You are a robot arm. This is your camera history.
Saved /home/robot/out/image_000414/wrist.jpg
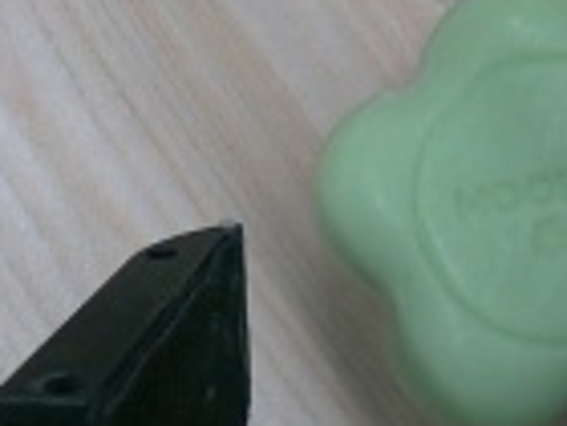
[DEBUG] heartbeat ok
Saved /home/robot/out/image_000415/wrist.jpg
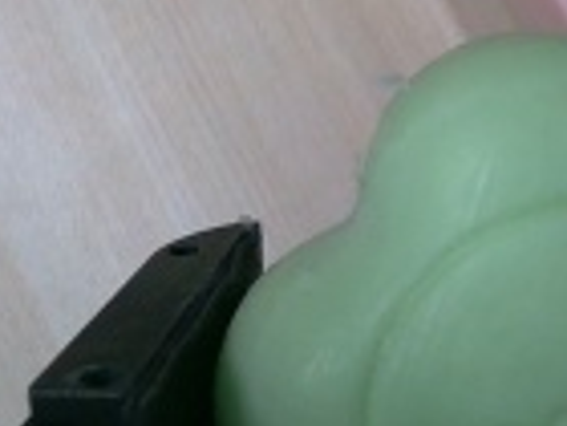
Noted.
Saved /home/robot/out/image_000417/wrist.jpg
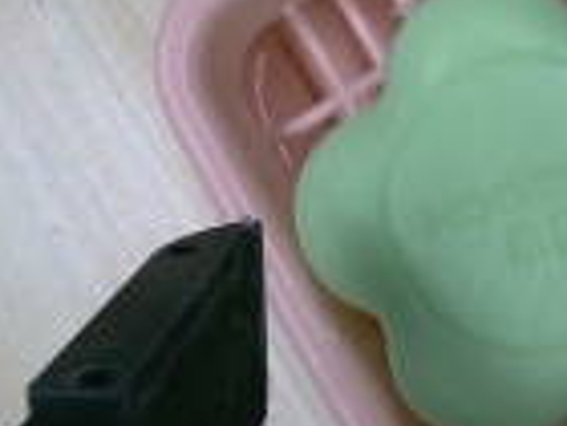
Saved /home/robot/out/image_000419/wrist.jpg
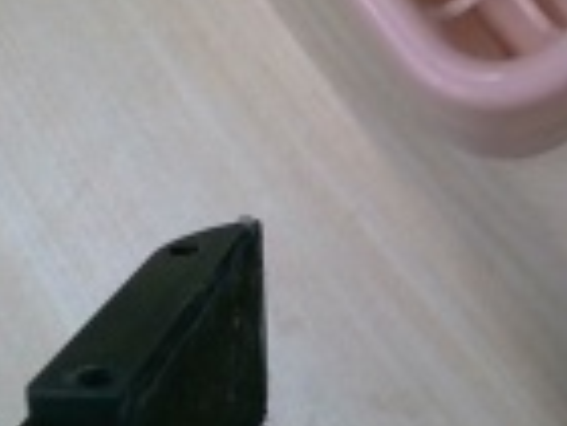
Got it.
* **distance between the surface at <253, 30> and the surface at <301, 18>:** 1.0 centimeters
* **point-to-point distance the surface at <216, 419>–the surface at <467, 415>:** 8.7 centimeters
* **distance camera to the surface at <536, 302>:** 15.9 centimeters
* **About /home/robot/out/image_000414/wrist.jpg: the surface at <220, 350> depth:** 9.1 centimeters
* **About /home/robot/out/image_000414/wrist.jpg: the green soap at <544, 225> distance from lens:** 11.2 centimeters
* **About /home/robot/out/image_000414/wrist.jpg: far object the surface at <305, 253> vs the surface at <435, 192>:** The surface at <305, 253>
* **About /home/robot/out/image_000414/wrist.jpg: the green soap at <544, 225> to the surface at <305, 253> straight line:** 4.9 centimeters
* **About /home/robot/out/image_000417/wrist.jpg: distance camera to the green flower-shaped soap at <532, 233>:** 11.1 centimeters
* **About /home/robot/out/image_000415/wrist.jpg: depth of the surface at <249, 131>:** 18.8 centimeters
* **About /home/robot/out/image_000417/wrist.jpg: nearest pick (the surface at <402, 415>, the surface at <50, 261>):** The surface at <402, 415>
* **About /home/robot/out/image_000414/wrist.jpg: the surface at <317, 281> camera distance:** 15.0 centimeters
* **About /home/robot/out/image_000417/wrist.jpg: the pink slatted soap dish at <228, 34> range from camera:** 14.5 centimeters
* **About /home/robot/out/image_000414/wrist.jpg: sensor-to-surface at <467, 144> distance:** 11.6 centimeters
